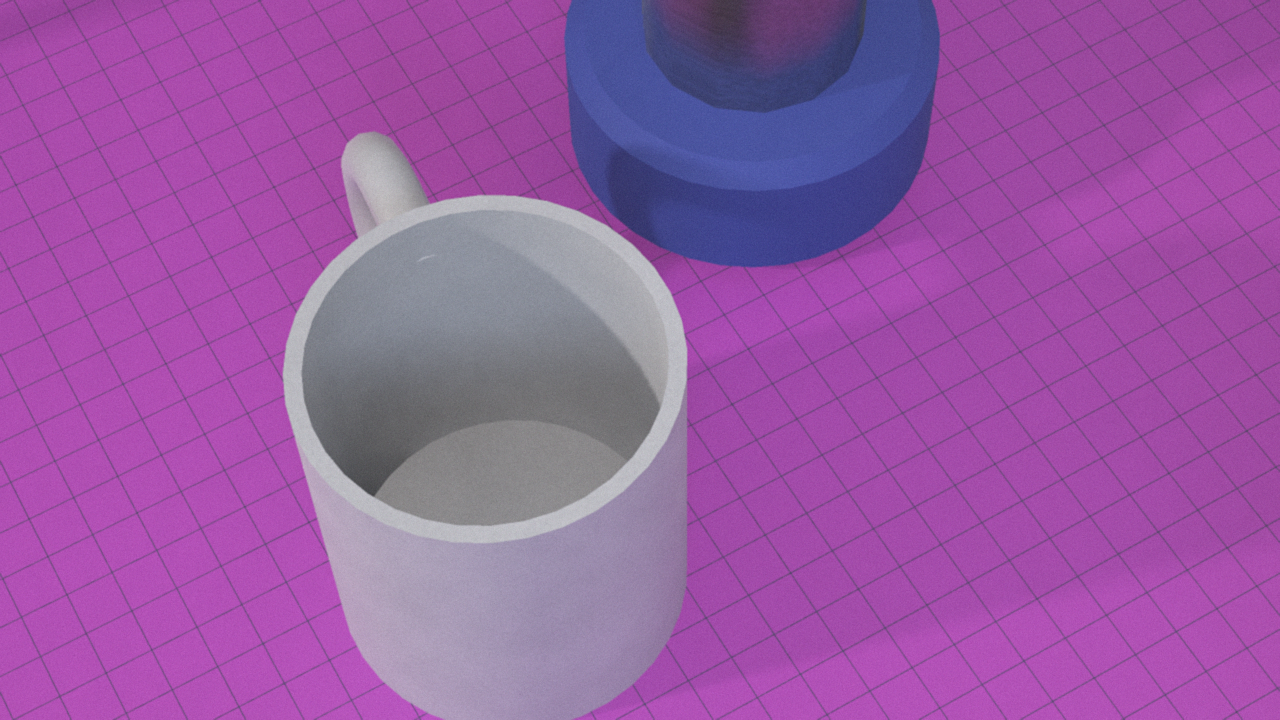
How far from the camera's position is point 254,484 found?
47.8cm

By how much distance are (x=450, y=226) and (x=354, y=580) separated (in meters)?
0.06

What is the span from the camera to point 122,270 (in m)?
0.50

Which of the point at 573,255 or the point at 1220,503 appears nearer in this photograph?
the point at 573,255

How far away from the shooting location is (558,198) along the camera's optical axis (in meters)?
0.51

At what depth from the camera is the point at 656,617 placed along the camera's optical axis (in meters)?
0.44

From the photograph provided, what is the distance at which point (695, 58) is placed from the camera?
47.0 cm

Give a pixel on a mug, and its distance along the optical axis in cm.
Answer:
(492, 425), 47.9 cm

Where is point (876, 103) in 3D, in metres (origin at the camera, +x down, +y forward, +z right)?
(-0.050, 0.479, 0.046)

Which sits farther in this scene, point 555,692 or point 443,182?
point 443,182

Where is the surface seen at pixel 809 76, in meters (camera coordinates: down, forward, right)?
(-0.054, 0.473, 0.032)

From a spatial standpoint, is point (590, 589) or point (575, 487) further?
point (575, 487)

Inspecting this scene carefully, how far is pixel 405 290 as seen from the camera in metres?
0.43

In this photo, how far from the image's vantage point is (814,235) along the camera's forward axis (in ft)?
1.61

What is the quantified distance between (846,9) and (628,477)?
0.390 feet

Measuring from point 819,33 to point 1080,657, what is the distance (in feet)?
0.41

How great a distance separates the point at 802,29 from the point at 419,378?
0.315 feet

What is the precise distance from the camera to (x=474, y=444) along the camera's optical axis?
0.48 meters
